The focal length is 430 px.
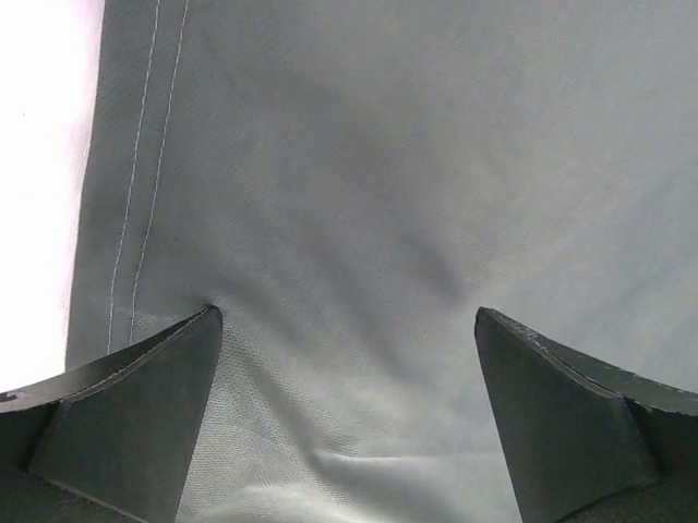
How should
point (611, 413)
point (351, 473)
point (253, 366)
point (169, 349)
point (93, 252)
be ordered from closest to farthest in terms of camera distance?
point (611, 413), point (169, 349), point (93, 252), point (253, 366), point (351, 473)

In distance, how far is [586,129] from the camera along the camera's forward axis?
0.15 metres

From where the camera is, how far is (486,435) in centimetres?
20.8

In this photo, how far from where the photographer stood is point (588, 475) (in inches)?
3.08

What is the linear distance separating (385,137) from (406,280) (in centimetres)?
5.3

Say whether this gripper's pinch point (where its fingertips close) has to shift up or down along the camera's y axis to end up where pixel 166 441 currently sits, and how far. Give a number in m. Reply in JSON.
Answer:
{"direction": "down", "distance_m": 0.026}

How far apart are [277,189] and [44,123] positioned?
0.06 m

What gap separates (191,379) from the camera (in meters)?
0.12

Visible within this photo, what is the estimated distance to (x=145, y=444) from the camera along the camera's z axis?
0.10 meters

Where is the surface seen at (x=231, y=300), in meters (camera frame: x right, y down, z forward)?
(-0.041, 0.011, 0.147)

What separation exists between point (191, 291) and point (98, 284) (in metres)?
0.03

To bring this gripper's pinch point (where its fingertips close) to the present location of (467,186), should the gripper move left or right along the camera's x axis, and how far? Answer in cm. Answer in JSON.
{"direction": "right", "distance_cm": 4.2}

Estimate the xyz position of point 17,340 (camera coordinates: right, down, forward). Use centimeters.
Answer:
(-10.7, 2.3, 13.6)

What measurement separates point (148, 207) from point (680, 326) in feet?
0.79

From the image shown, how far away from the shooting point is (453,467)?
0.698 feet

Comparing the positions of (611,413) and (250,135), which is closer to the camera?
(611,413)

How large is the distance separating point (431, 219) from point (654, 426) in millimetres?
101

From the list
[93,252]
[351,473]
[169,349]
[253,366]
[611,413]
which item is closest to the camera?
[611,413]

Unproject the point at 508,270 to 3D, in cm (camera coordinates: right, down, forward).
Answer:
(6.2, 0.1, 16.9)

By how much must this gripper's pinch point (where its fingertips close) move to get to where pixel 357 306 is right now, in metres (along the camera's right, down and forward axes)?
(0.004, -0.003, 0.011)

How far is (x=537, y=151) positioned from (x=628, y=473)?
0.372 ft

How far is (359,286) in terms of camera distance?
0.16 meters

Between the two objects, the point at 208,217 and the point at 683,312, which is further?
the point at 683,312

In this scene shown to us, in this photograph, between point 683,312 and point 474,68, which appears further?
point 683,312

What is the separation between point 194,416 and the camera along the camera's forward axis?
12.3 centimetres

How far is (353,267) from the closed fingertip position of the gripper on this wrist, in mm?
18

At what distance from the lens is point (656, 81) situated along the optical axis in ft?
0.49
